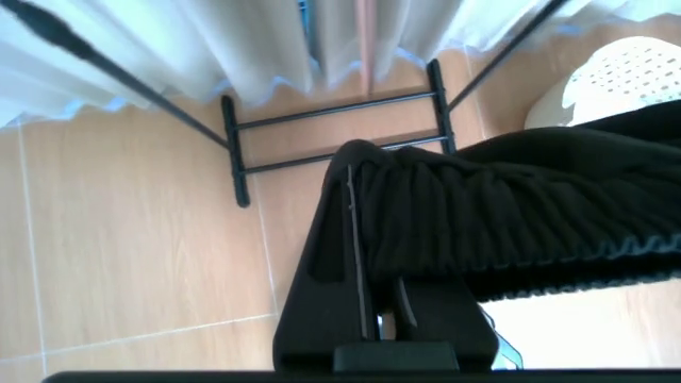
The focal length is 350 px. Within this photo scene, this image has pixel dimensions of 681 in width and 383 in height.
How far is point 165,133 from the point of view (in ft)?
4.214

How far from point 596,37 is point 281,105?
3.906 ft

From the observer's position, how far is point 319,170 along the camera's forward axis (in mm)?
1253

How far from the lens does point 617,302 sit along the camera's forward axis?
119.1 cm

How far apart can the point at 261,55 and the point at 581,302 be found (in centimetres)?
134.5

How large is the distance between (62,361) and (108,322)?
18.8 centimetres

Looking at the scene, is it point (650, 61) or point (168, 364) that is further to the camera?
point (168, 364)

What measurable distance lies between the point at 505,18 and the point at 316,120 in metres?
0.680

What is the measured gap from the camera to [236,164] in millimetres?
1230

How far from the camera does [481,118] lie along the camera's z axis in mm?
1261

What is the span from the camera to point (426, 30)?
1.081 meters

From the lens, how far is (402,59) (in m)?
1.290

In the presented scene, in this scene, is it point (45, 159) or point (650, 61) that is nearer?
point (650, 61)

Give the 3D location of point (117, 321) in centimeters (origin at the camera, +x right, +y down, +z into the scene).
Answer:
(-76.1, 45.5, 120.1)

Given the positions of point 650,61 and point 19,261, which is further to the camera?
point 19,261

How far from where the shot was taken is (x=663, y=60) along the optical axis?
989 mm

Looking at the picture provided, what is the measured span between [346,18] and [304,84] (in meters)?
0.332

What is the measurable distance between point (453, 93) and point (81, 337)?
156.7 cm

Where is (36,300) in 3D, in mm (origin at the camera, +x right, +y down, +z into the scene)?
(-1046, 383, 1208)

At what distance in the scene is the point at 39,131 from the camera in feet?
4.237

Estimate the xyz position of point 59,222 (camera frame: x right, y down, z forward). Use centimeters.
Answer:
(-99.8, 11.5, 124.5)
